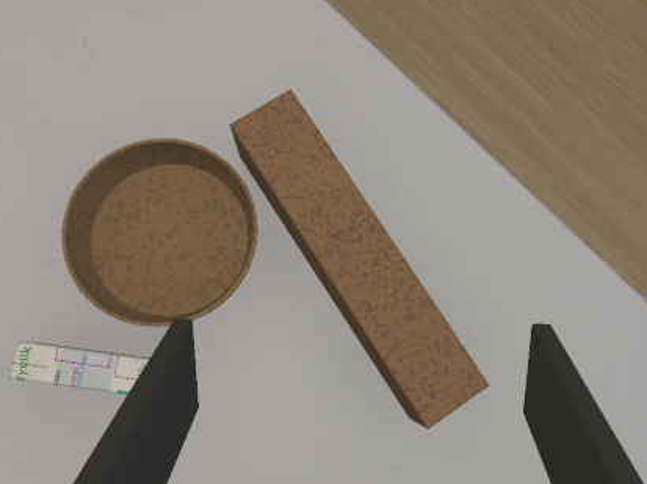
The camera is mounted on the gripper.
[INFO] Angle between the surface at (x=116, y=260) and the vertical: 90°
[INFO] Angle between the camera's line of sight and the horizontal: 80°
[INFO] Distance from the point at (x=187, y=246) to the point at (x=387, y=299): 10.8 centimetres
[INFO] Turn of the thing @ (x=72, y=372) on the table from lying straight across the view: 8°
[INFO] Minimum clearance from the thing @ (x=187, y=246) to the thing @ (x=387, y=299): 0.7 centimetres
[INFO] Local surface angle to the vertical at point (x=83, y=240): 16°
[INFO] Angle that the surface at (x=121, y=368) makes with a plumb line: 90°
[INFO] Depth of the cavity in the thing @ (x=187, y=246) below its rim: 2.3 centimetres
